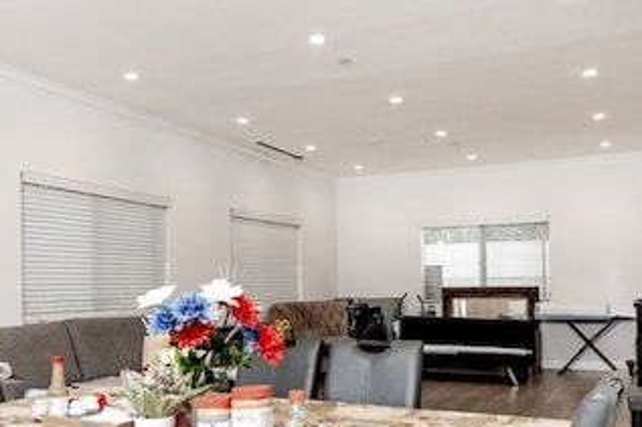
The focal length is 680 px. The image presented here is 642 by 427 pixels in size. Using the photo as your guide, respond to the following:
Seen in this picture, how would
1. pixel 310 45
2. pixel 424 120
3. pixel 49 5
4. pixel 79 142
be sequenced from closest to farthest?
1. pixel 49 5
2. pixel 310 45
3. pixel 79 142
4. pixel 424 120

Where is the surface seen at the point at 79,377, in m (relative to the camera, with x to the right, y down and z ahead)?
(-1.66, 1.13, 4.56)

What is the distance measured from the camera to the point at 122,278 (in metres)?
5.60

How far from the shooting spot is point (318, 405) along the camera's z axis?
7.17 ft

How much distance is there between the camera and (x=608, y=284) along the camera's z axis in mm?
8088

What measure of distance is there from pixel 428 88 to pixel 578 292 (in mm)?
4272

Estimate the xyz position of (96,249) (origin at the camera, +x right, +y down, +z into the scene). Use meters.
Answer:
(-1.78, 0.30, 5.32)

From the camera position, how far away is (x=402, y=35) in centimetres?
412

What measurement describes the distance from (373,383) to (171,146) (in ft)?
14.3

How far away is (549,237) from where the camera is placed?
8.40m

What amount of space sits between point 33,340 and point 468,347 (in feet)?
14.9

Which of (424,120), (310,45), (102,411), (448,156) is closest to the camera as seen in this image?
(102,411)

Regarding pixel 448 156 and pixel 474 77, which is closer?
pixel 474 77

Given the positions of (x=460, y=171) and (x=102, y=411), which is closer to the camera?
(x=102, y=411)

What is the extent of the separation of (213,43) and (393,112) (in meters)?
2.15

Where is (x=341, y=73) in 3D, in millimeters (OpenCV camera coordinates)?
(138, -963, 4838)

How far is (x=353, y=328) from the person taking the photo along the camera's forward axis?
8.22 metres

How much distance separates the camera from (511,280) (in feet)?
28.3

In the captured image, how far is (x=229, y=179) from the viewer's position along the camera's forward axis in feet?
23.1

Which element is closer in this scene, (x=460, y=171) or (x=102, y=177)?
(x=102, y=177)

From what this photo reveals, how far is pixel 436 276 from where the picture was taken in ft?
29.7

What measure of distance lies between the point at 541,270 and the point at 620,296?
3.11 ft

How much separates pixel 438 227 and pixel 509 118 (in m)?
3.01
